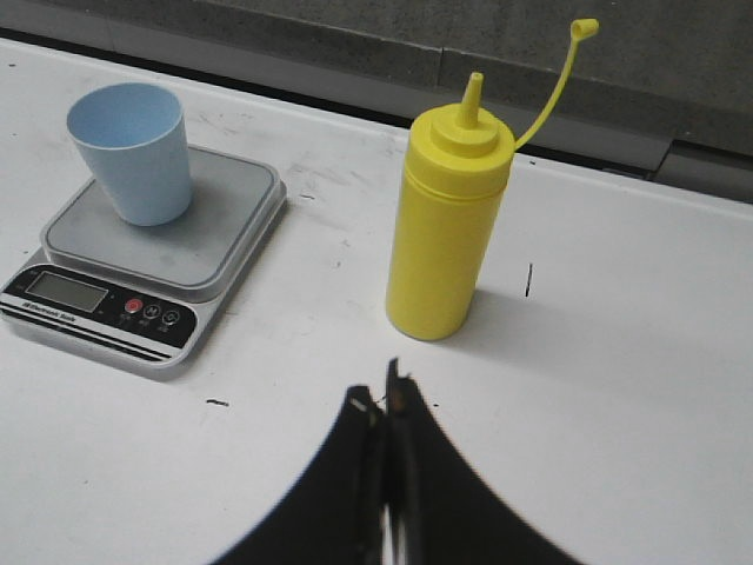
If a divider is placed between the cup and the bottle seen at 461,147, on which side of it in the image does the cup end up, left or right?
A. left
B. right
A.

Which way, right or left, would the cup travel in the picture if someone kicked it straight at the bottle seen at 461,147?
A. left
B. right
B.

